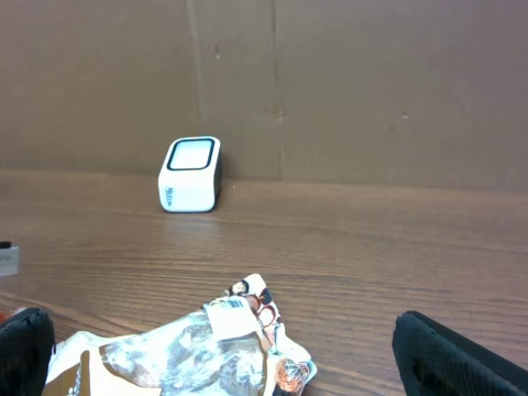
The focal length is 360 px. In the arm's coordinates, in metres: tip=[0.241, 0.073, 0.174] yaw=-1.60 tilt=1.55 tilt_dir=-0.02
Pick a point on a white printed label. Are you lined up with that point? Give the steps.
White printed label: pixel (232, 318)
Spot straight below the gripper: below the picture
Offset right in the picture ≈ -0.012 m
Offset up in the picture ≈ 0.163 m
Picture right, in the arm's axes = (cos(yaw), sin(yaw)) = (cos(-1.60), sin(-1.60)) = (-0.029, -1.000)
Picture up, in the arm's axes = (-sin(yaw), cos(yaw)) = (1.000, -0.029)
Move = offset right × picture right + offset up × picture up = -0.012 × (-0.029, -1.000) + 0.163 × (1.000, -0.029) = (0.163, 0.007) m
Goal = tip + move = (0.241, 0.073) + (0.163, 0.007) = (0.404, 0.080) m
Length of the move = √(0.163² + 0.007²) = 0.163 m
Lined up (within 0.02 m)? 0.163 ≥ 0.02, so no
